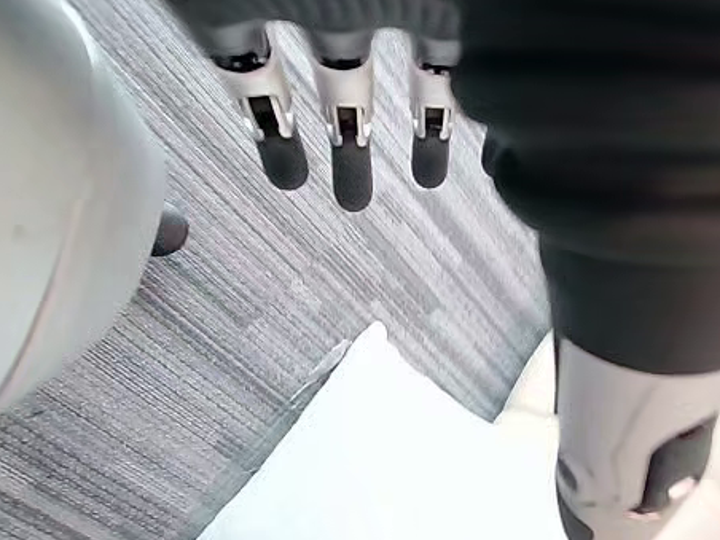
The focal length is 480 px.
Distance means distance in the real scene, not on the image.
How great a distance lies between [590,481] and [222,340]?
0.59 metres

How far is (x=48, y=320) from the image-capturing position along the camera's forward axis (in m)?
0.23

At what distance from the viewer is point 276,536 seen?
1.677ft

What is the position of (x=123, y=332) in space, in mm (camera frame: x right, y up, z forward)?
(-257, -70, 580)

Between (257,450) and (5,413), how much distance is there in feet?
0.84

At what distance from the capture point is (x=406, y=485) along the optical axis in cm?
48.0

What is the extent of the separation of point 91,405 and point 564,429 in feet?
1.95

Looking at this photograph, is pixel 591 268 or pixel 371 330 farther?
pixel 371 330

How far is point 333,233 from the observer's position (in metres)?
0.69

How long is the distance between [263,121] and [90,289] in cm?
14.8

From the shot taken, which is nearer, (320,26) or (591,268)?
(591,268)

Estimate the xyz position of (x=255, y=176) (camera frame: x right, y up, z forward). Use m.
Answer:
(-0.129, 0.118, 0.649)

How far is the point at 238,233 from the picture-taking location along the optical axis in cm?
63.8

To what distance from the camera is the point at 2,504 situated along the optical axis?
20.84 inches

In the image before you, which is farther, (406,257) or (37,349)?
(406,257)

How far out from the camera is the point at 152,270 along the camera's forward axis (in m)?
0.60

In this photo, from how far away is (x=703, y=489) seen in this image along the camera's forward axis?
456mm

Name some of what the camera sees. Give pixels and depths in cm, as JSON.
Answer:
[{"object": "grey cushion", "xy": [371, 531], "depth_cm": 46.3}]
